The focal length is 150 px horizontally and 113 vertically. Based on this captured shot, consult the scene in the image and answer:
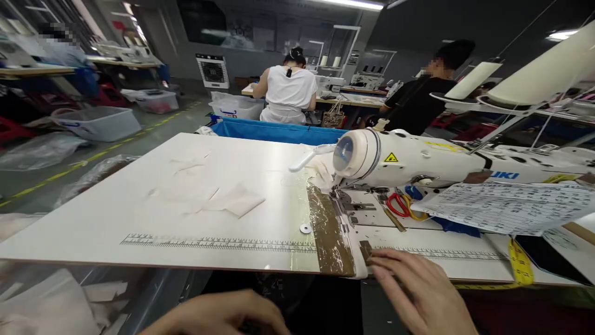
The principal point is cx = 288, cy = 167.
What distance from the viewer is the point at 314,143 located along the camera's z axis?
0.915 meters

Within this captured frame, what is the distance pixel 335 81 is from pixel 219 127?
46.15 inches

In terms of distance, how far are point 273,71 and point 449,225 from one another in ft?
4.224

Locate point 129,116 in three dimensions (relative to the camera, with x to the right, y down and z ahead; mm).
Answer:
(-1745, -746, 1622)

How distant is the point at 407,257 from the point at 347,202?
0.633 ft

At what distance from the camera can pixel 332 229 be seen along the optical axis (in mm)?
322

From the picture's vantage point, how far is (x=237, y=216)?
0.321m

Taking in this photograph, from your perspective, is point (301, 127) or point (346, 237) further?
point (301, 127)

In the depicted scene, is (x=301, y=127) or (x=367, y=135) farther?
(x=301, y=127)

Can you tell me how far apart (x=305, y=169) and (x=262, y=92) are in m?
1.049

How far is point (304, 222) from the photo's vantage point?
1.072ft

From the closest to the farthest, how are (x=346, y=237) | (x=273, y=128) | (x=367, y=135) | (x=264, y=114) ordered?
(x=367, y=135), (x=346, y=237), (x=273, y=128), (x=264, y=114)

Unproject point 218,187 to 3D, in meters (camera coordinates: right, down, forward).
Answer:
(-0.175, 0.065, 0.374)

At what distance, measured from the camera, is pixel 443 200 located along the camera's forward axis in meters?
0.279

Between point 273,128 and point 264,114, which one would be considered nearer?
point 273,128

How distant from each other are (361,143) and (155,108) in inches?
104.90

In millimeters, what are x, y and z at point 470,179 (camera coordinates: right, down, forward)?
(286, 24, 231)

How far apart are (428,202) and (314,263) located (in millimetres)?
271

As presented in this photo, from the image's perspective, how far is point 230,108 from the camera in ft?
4.173

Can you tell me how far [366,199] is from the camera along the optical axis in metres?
0.409

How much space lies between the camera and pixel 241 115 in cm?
135.9

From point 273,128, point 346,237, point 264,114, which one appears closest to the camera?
point 346,237

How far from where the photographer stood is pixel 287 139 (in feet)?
2.877
